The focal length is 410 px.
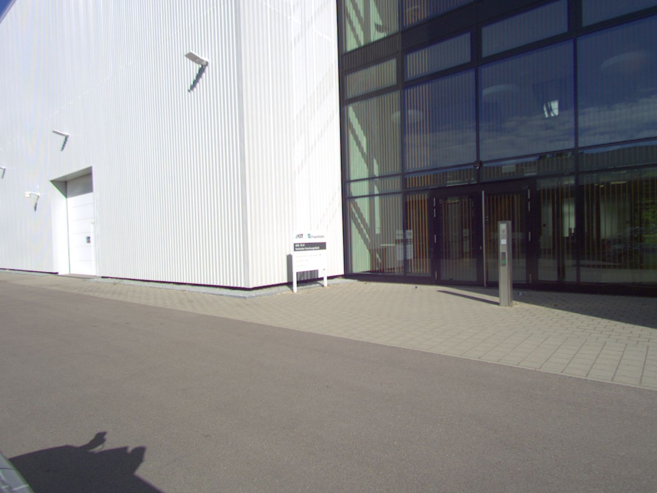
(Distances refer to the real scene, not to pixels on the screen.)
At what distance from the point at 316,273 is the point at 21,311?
282 inches

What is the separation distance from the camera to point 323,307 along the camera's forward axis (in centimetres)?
802

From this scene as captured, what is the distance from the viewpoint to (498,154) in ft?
33.1

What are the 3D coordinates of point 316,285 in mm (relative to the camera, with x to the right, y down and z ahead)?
(-330, 1049, 11445)

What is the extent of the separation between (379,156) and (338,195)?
9.27 ft

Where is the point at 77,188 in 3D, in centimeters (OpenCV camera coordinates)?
(-1151, -259, 1868)

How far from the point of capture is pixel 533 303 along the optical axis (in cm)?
779

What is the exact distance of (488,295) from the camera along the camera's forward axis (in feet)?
29.3

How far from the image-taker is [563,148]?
9065 mm

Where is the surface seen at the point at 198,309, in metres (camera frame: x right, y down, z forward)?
(-2.63, 1.22, 8.29)

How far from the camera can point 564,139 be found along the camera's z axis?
910 cm

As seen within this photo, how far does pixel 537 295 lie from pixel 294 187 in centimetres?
644

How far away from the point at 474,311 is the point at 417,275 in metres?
6.69

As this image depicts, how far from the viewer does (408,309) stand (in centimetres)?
743

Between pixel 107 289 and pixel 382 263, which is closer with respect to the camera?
pixel 107 289

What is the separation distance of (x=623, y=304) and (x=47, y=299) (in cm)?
1326

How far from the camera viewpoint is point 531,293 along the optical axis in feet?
29.3

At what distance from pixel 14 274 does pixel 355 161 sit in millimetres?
19961

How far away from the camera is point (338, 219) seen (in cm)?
1287

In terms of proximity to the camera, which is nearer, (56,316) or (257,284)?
(56,316)

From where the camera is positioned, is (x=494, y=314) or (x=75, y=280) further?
(x=75, y=280)

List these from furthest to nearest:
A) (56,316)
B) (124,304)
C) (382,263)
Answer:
1. (382,263)
2. (124,304)
3. (56,316)

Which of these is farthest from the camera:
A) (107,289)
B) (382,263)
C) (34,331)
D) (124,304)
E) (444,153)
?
(382,263)
